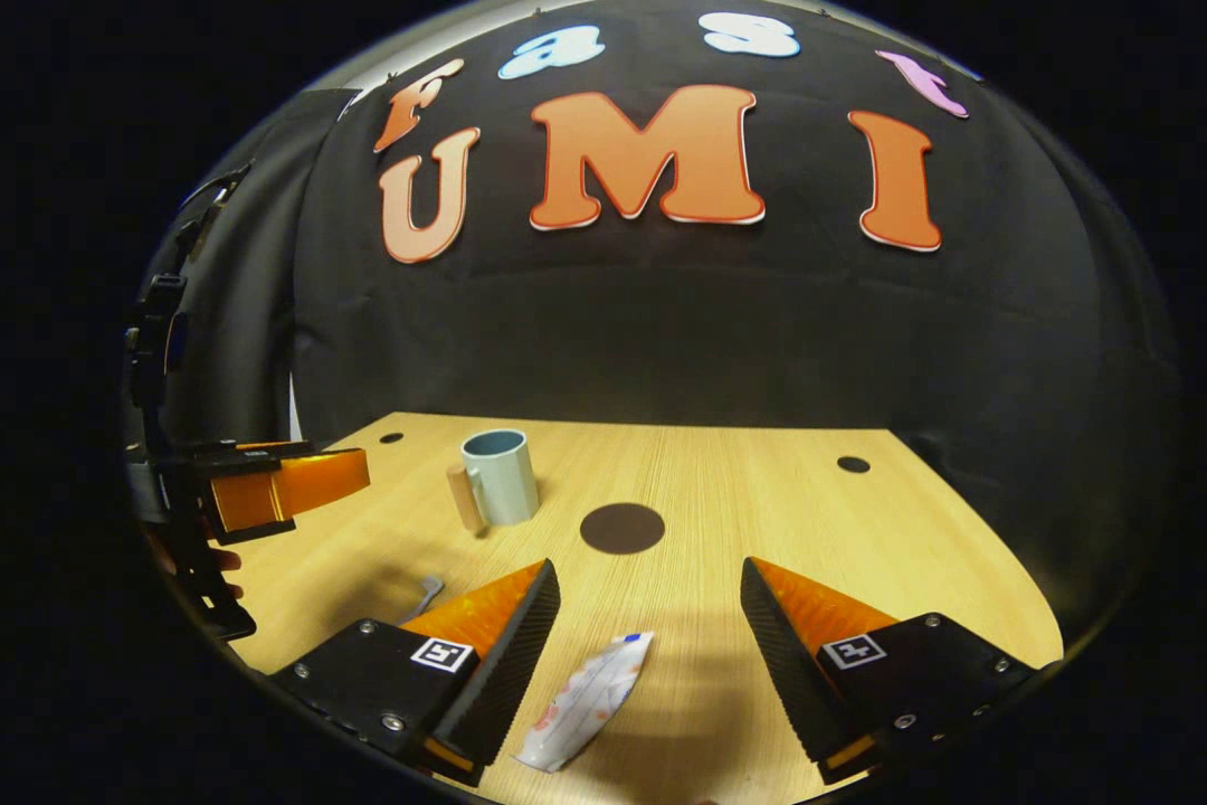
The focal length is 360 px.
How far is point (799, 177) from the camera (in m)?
0.366
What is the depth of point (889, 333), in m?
0.453
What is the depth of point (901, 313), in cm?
43.3
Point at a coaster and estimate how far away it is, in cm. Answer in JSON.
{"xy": [621, 528], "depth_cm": 33.7}
